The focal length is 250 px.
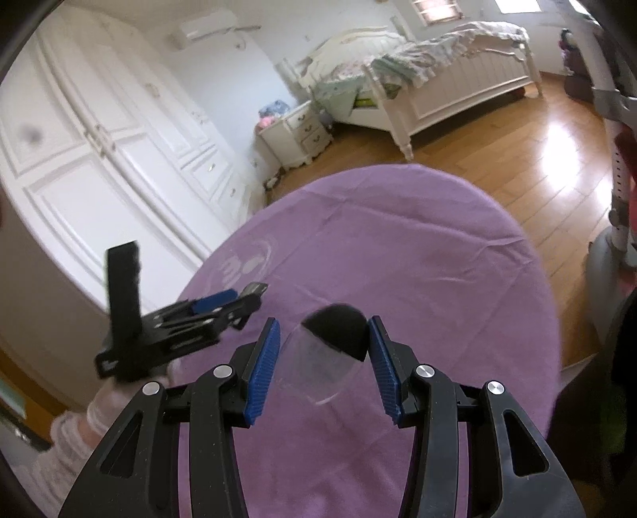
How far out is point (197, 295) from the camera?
16.80 inches

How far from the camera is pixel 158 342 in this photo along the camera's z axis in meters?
0.144

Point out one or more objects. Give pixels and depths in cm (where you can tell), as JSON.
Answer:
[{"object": "purple cloth", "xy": [398, 240], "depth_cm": 24.7}, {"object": "white wardrobe", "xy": [100, 151]}, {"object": "black rounded cap", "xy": [334, 332], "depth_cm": 12.0}]

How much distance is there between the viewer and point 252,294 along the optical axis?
0.747ft

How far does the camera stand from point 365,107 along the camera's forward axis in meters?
1.655

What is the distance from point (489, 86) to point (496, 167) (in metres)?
1.001

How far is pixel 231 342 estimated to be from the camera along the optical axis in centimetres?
28.5

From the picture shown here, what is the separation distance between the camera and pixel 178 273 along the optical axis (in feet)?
2.380

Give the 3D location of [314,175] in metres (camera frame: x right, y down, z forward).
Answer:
(-0.054, -0.859, 2.226)

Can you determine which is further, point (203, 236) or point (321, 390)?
point (203, 236)

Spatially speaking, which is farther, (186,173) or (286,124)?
(286,124)

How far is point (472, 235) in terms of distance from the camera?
0.630ft

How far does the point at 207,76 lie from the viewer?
6.365ft

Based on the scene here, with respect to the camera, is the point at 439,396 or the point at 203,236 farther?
the point at 203,236

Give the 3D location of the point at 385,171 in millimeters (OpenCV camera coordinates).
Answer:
(99, -140, 341)

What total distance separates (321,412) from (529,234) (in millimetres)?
1007

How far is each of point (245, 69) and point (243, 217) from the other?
2.271m

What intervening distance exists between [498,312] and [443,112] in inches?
71.02
